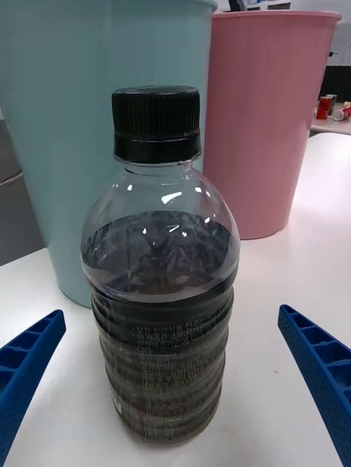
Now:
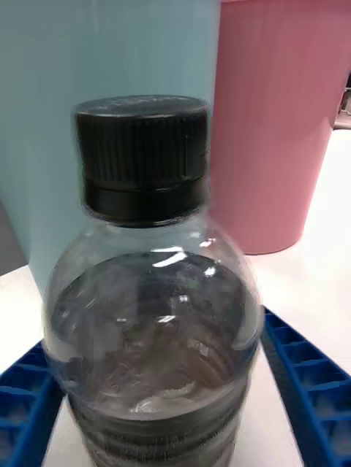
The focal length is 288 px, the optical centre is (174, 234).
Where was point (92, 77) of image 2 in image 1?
[112, 77]
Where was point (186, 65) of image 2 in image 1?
[183, 68]
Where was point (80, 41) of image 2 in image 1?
[104, 49]
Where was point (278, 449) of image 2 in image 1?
[263, 385]
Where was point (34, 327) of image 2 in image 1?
[48, 301]
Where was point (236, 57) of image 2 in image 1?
[225, 63]
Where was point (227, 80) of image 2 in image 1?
[217, 83]
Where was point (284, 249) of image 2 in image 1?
[271, 235]
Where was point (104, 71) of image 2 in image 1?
[121, 72]
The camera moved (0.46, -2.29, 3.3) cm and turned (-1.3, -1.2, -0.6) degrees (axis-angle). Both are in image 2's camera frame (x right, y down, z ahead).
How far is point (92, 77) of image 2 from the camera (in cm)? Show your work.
Match in image 1: (112, 77)
Lens distortion: small
Corrected for the turn = (112, 77) rotated by (1.3, 1.2, 0.6) degrees = (119, 68)
Shift in x = 119 − 92 = 27 px
Pixels from centre = 119 − 174 = -55 px
Depth = (focal length × move right − pixels from centre × move ahead) / shift = (288 × 0.46 − (-55) × 3.3) / 27 = (132.48 − (-181.5)) / 27 = 313.98 / 27 = 11.6 cm
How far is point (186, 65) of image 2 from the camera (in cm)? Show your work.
Match in image 1: (183, 68)
Lens distortion: small
Corrected for the turn = (183, 68) rotated by (1.3, 1.2, 0.6) degrees = (191, 59)
Shift in y = 59 − 65 = -6 px, too small to triangulate
Depth by eye ≈ 13.6 cm
